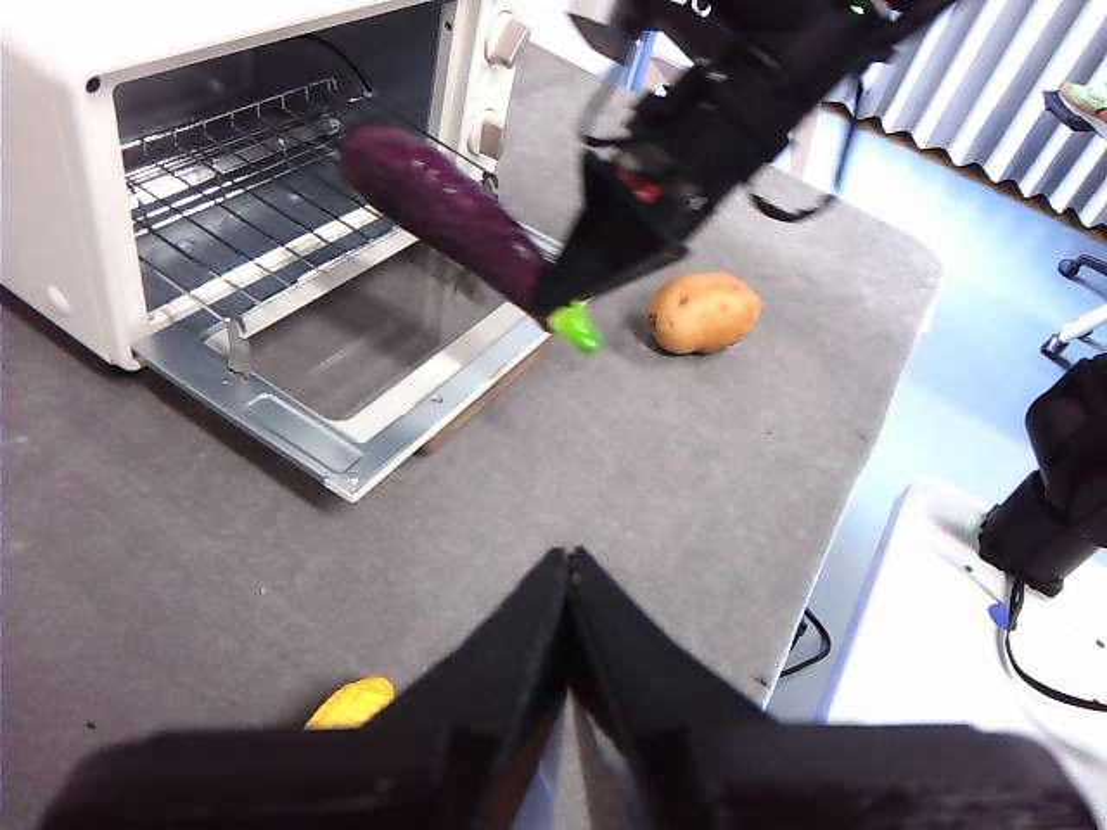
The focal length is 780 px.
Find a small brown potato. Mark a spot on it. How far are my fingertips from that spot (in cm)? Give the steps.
Where the fingertips would meet: pixel (573, 604), depth ≈ 12.3 cm
Small brown potato: pixel (701, 312), depth ≈ 58.8 cm
Ahead = object depth - fingertip depth = 58.8 - 12.3 = 46.5 cm
Right of the fingertips ≈ 10.0 cm
Down from the fingertips ≈ -10.7 cm
Straight-line distance = √(ahead² + right² + down²) = √(46.5² + 10.0² + (-10.7)²) = 48.8 cm
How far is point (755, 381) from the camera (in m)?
0.62
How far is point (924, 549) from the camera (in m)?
0.54
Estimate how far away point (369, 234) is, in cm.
56.4
